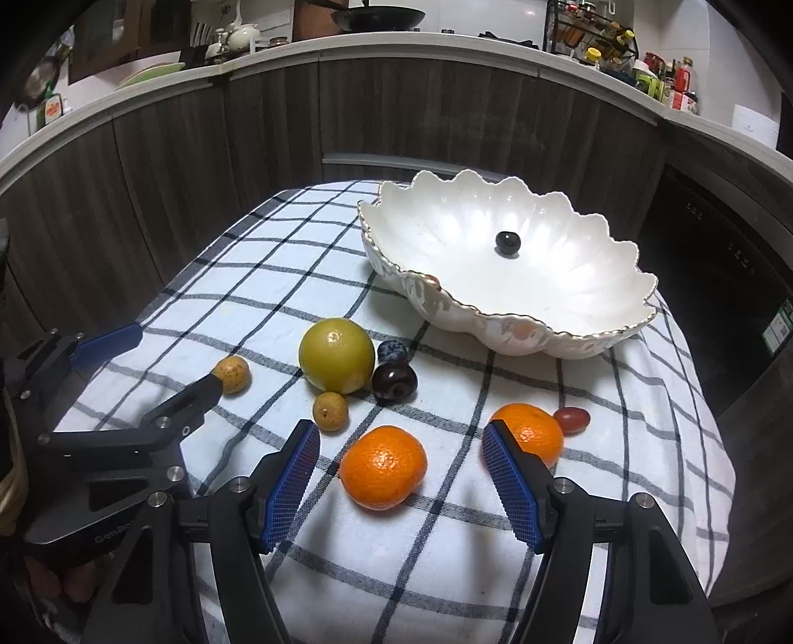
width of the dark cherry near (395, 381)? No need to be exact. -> 28 mm.
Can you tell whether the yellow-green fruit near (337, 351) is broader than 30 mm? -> Yep.
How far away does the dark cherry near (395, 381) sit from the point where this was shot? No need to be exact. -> 183 mm.
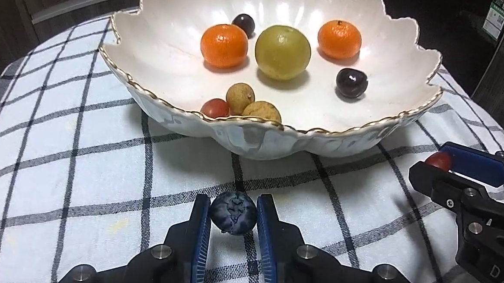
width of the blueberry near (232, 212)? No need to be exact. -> 21 mm.
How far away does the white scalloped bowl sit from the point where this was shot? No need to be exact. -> 228 mm.
